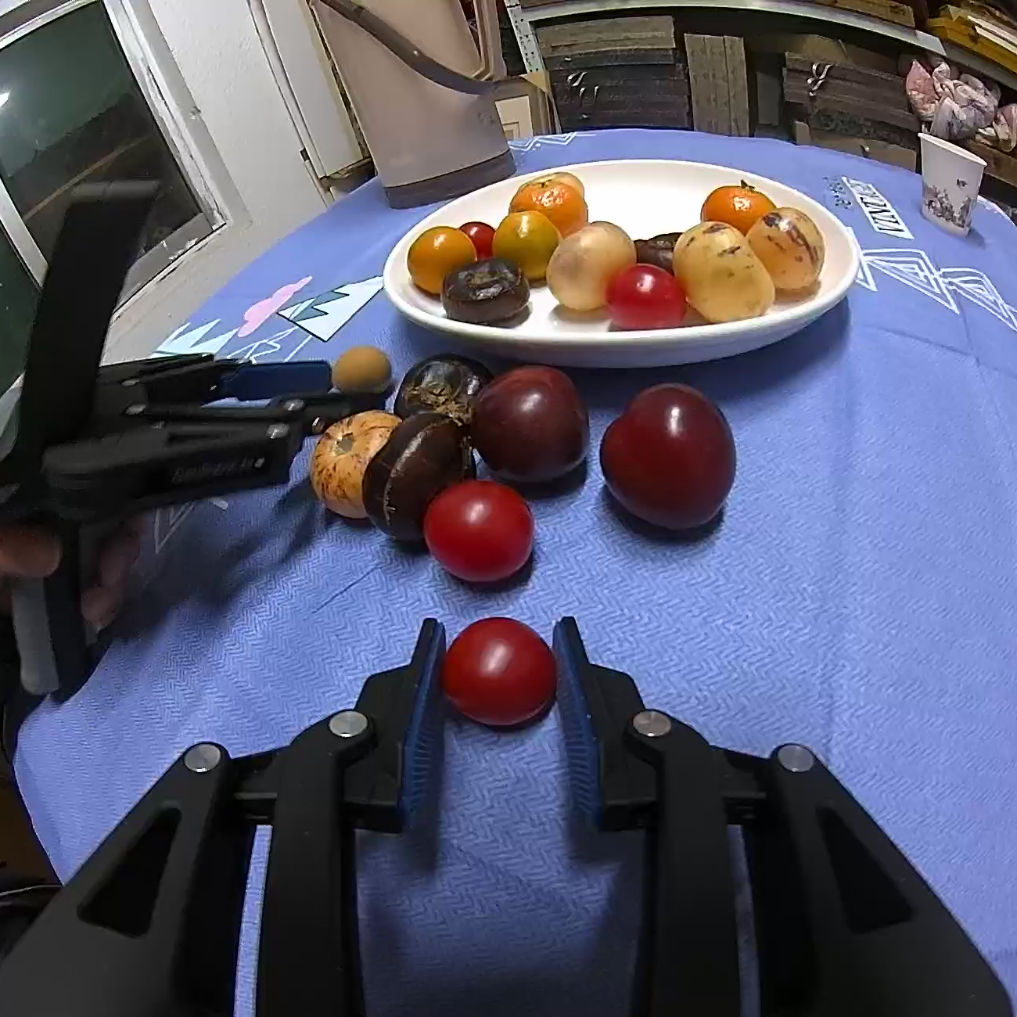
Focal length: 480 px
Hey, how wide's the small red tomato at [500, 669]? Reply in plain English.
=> The width of the small red tomato at [500, 669] is 0.027 metres.
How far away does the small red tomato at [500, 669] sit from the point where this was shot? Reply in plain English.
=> Seen from the camera, the small red tomato at [500, 669] lies at a depth of 0.107 metres.
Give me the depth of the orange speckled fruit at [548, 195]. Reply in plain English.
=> Relative to the camera, the orange speckled fruit at [548, 195] sits at a depth of 0.229 metres.
